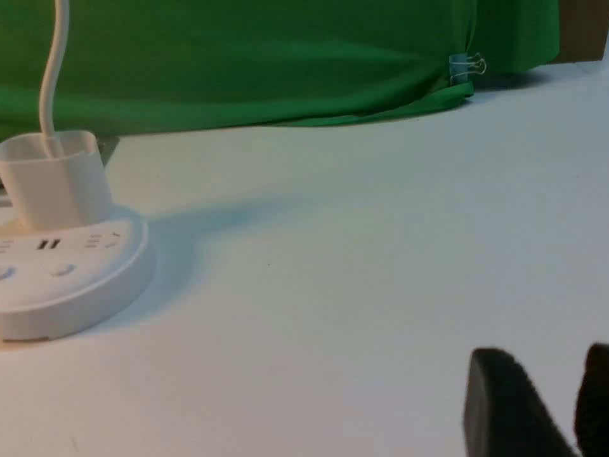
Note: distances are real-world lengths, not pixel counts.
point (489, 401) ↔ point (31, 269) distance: 0.359 m
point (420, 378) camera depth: 0.321 m
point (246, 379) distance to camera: 0.331 m
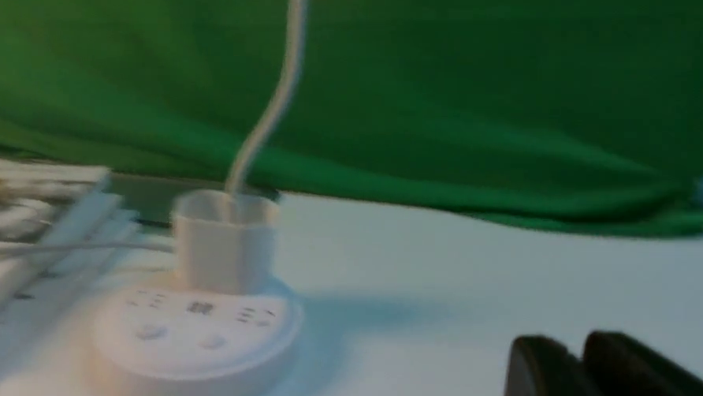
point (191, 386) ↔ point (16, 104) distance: 0.451 m
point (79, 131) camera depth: 0.716 m
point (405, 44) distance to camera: 0.640 m
